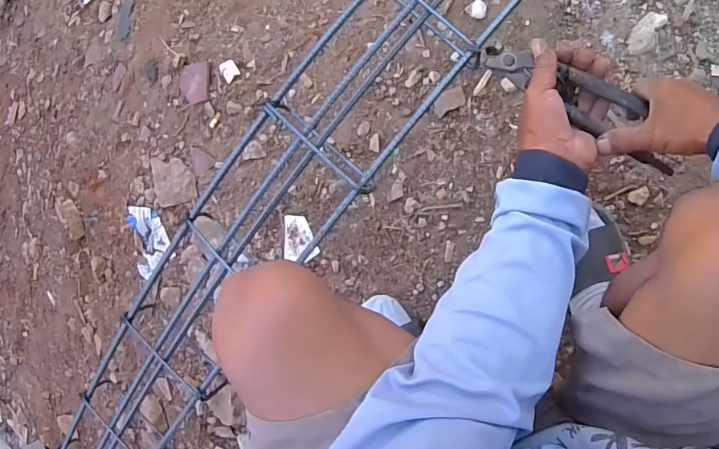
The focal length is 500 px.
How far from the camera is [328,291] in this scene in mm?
347

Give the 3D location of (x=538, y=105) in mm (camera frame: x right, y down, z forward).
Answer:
(154, -102, 399)

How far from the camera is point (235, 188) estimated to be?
73.2cm

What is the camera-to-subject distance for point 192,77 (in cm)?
72.4

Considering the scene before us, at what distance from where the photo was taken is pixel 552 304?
346 millimetres

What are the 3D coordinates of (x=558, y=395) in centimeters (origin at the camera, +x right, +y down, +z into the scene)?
(19.2, 18.4, 46.3)

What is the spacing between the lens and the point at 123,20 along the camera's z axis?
30.22 inches

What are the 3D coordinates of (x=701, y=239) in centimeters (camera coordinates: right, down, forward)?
(18.8, 1.6, 23.1)

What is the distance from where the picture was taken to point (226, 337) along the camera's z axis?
33.4 cm

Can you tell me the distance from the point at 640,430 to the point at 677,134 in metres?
0.25

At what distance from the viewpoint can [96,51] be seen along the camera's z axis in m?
0.79

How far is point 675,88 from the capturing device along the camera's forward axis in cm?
34.2

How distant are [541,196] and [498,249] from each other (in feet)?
0.18

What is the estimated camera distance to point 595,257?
569 millimetres

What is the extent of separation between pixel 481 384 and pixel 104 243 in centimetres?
73.2
